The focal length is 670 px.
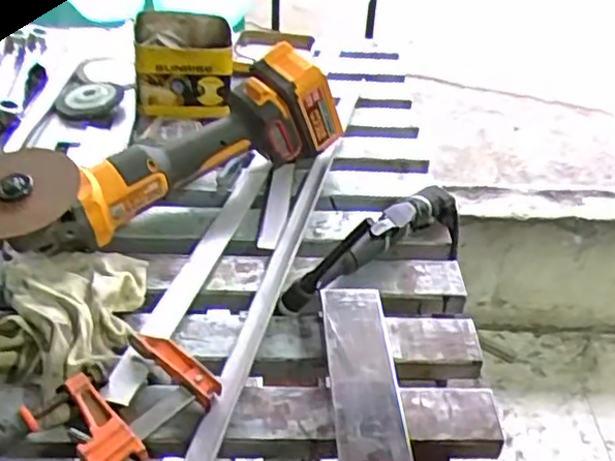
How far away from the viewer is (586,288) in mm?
1650

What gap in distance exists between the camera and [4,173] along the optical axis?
0.58m

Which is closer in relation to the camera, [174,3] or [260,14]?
[174,3]

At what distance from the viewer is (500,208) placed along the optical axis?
1524 mm

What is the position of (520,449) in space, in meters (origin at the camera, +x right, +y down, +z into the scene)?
(0.479, 0.492, 1.491)

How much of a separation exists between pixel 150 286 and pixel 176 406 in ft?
0.47

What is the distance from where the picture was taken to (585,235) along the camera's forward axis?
155.4 cm

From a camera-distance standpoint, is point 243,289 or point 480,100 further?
point 480,100

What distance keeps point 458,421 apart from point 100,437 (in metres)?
0.26

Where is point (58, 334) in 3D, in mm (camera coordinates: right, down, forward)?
(-182, 76, 498)

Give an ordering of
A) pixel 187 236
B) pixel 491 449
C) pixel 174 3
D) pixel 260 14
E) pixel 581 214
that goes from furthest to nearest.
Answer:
pixel 260 14, pixel 174 3, pixel 581 214, pixel 187 236, pixel 491 449

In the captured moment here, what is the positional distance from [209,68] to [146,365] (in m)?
0.38

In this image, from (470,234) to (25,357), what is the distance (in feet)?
3.79

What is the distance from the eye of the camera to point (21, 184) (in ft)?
1.84

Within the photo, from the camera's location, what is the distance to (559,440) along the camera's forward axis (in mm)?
1500

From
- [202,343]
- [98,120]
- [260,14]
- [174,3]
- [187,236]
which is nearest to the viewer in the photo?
[202,343]

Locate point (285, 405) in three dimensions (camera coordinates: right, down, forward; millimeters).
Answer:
(-16, 132, 504)

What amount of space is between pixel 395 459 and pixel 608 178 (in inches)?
61.31

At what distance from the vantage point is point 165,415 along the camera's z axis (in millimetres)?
481

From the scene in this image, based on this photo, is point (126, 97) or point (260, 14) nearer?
point (126, 97)

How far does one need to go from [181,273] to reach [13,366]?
0.493 ft

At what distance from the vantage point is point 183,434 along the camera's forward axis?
1.599 feet

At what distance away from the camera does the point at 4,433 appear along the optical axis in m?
0.45
